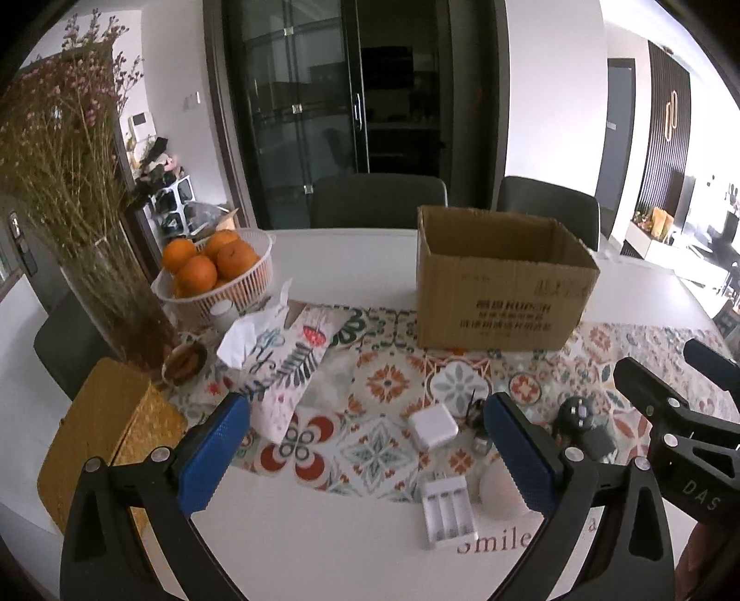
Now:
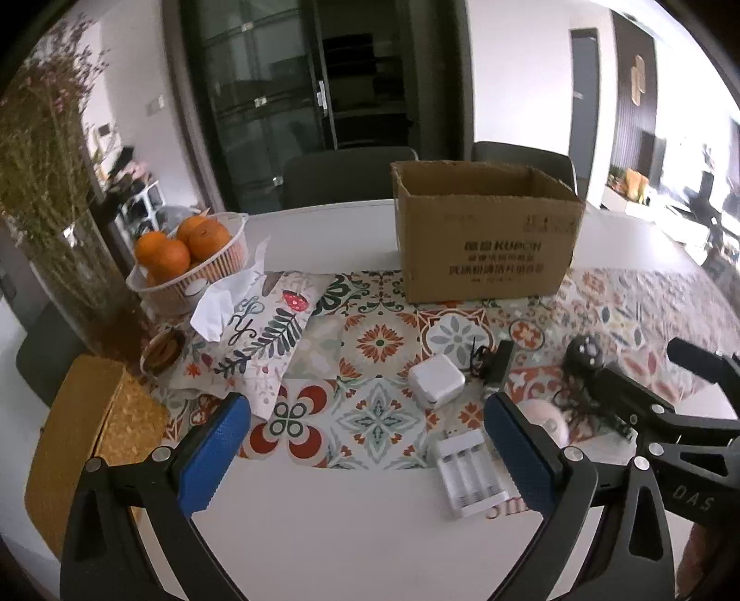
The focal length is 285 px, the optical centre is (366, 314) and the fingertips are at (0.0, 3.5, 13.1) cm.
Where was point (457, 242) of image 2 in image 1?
[470, 300]
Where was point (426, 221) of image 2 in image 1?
[444, 279]
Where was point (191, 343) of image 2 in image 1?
[214, 364]
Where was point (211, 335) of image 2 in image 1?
[233, 362]
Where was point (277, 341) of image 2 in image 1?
[294, 373]
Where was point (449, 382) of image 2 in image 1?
[443, 431]
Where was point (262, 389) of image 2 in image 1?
[276, 416]
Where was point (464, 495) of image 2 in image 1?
[441, 530]
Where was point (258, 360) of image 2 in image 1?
[275, 390]
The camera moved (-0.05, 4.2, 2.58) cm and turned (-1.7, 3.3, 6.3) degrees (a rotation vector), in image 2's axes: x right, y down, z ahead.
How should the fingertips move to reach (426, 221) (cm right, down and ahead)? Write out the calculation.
Same point in image 1: (444, 279)
Lens distortion: too large to triangulate
Depth ≈ 28.5 cm
Right of the camera ≈ 6.3 cm
Down from the camera ≈ -9.8 cm
Offset = (right, down, depth) - fingertips = (6.3, -9.8, 28.5) - (0.0, 3.5, 13.1) = (6.3, -13.3, 15.4) cm
Between the fingers? no
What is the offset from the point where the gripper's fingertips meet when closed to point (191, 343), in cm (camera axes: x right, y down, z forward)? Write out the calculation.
Same point in image 1: (214, 364)
Lens distortion: too large to triangulate
Depth ≈ 28.0 cm
Right of the camera ≈ -20.1 cm
Down from the camera ≈ 3.3 cm
Offset = (right, down, depth) - fingertips = (-20.1, 3.3, 28.0) - (0.0, 3.5, 13.1) = (-20.1, -0.2, 14.9) cm
Between the fingers? no
